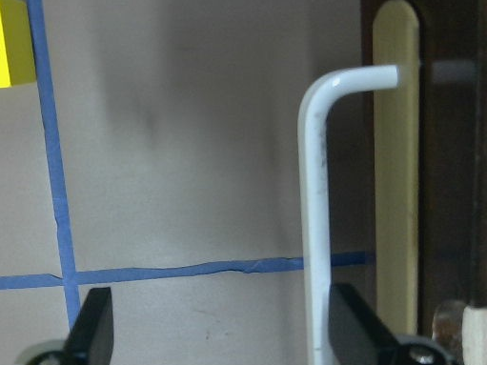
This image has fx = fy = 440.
- side shift to align with the white handle near <335, 85> (centimeters; use signs: + is right): 3.7
- the white handle near <335, 85> camera distance (centimeters): 14.5
